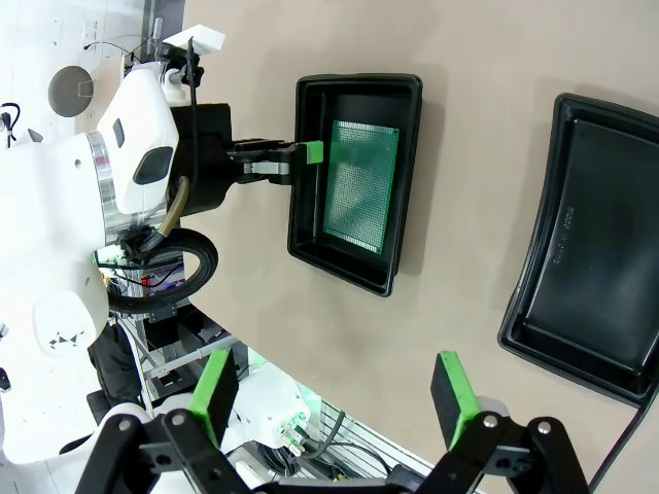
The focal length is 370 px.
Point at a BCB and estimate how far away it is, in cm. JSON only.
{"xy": [360, 185], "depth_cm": 35.3}
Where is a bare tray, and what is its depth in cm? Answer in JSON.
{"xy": [592, 248], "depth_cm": 21.9}
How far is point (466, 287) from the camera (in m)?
0.30
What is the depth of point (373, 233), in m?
0.35
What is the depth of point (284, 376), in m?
0.74
